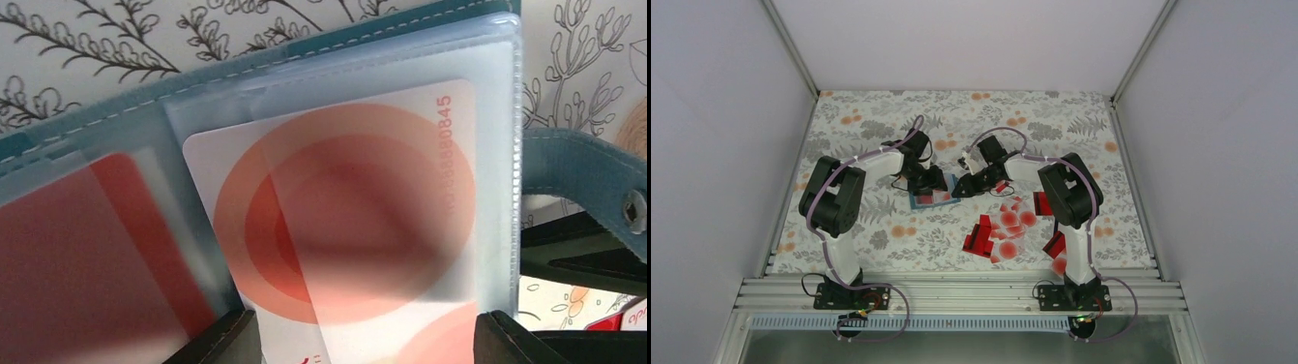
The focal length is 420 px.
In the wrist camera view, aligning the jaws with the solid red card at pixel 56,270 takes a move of two inches left and one inch up.
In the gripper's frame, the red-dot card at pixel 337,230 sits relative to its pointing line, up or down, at one inch up.
